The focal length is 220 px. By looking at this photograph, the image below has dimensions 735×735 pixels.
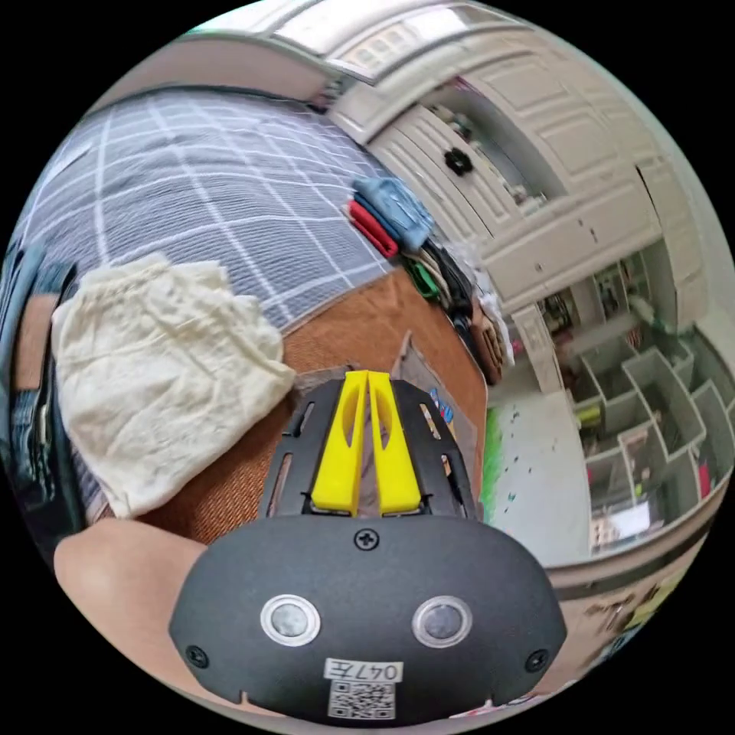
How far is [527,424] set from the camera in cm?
272.3

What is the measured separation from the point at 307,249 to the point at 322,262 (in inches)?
3.16

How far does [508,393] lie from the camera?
11.177 feet

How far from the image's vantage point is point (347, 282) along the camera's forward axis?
0.830 metres

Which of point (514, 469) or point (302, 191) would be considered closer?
point (302, 191)

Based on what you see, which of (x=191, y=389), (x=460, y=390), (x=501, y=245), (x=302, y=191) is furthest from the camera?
(x=501, y=245)

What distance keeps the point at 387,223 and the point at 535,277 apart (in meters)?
2.208

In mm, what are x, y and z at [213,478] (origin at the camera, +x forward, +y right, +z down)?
(307, -289, 194)

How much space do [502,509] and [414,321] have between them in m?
2.572

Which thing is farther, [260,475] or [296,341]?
[296,341]

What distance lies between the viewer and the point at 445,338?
53.55 inches

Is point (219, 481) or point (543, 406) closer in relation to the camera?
point (219, 481)

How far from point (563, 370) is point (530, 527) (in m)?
2.803

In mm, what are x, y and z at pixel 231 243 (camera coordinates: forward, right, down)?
(493, -412, -391)

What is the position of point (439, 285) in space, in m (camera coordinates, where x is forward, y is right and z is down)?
(1.367, 0.488, -0.612)

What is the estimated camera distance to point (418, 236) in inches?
46.66

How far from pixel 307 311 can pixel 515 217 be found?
273.5 centimetres

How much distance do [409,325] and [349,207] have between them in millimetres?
788

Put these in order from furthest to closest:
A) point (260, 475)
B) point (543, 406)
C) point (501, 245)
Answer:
point (543, 406) > point (501, 245) > point (260, 475)

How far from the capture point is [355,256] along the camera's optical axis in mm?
956

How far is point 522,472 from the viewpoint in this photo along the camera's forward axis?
87.66 inches

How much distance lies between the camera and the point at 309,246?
29.29 inches

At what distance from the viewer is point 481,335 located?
4.840 feet
